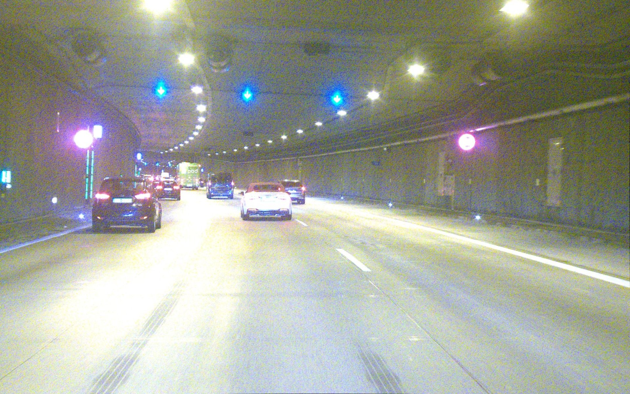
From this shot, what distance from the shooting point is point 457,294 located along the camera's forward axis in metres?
15.0

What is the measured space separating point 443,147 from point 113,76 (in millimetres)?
18432

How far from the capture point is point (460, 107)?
49.8 m

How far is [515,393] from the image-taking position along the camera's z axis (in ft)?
26.5

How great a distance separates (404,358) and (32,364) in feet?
10.1

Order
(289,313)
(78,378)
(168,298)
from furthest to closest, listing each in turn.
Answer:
(168,298) → (289,313) → (78,378)

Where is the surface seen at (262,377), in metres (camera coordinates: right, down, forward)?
(-0.39, 1.40, 8.63)

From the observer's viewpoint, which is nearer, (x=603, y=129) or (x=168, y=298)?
(x=168, y=298)

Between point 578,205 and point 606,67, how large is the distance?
556cm

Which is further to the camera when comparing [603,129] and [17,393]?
[603,129]

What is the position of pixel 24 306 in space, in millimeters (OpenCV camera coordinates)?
(-3374, 1319, 13157)

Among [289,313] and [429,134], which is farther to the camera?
[429,134]

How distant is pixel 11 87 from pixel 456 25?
12.5 metres

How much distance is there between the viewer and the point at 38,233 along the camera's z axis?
29.3m

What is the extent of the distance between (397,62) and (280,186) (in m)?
6.00

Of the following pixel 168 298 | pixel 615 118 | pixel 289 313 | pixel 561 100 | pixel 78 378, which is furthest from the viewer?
pixel 561 100

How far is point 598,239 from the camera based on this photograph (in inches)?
1089

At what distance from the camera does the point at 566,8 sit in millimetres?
20787

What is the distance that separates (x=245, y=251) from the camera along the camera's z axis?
77.7ft

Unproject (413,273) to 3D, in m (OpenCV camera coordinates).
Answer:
(1.65, 1.31, 18.37)

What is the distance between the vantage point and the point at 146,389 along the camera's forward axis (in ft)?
26.5

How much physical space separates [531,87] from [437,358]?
28.6 m

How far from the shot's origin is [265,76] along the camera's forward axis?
138 feet
